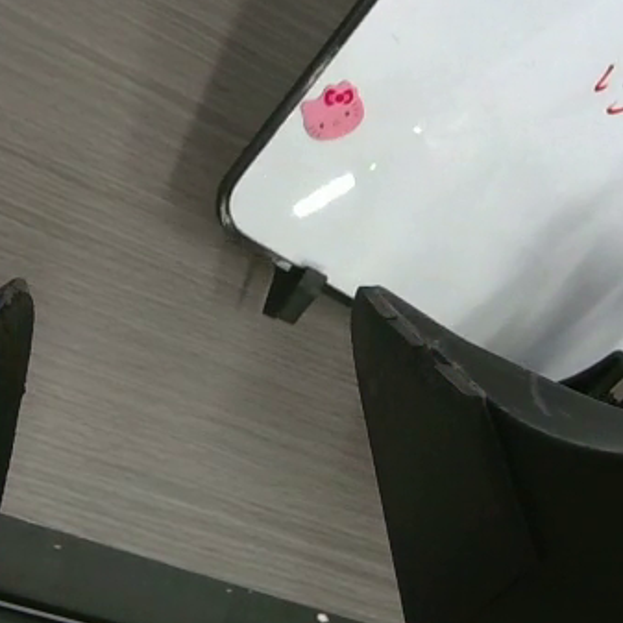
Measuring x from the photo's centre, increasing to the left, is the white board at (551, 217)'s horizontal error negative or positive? negative
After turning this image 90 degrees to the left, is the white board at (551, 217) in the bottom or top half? top
